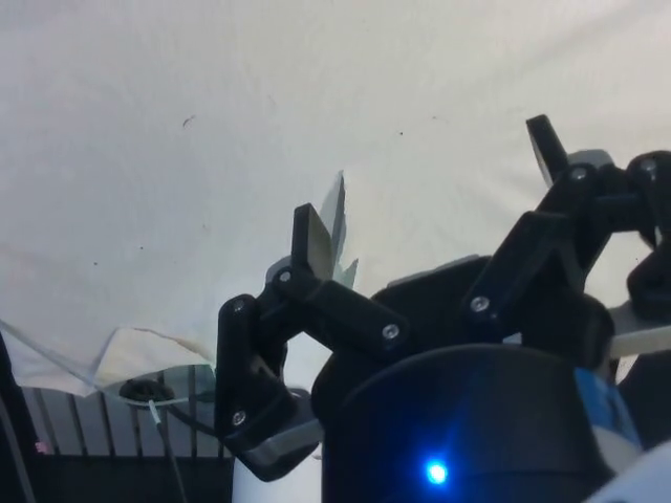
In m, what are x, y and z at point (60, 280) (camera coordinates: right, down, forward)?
(-0.313, 0.020, 0.726)

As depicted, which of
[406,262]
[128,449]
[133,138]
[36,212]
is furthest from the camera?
[128,449]

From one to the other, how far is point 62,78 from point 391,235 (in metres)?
0.357

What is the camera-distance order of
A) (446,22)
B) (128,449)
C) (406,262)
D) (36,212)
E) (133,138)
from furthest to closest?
(128,449) → (406,262) → (36,212) → (133,138) → (446,22)

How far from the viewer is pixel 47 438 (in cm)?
94.6

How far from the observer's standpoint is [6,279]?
72.0 cm

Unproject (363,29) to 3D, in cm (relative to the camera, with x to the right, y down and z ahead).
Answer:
(2.2, -19.9, 54.8)

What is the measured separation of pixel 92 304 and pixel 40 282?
0.061 m

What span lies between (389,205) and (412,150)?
7.1 cm

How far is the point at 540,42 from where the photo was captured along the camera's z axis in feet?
1.850

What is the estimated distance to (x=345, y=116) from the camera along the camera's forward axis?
1.980 ft

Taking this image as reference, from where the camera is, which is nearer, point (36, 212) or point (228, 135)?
point (228, 135)

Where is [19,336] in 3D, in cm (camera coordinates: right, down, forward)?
(-38.5, 9.0, 77.9)

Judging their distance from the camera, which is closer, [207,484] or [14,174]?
[14,174]

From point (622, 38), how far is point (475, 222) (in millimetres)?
227

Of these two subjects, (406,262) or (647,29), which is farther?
(406,262)

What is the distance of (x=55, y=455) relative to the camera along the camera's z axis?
3.205ft

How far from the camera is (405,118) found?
609 millimetres

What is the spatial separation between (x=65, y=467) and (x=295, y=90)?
72.0 centimetres

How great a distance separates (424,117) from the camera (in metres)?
0.609

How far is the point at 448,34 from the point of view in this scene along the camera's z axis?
55.5cm

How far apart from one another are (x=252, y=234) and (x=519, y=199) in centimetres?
28.9

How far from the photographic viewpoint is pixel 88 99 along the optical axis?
0.577 metres
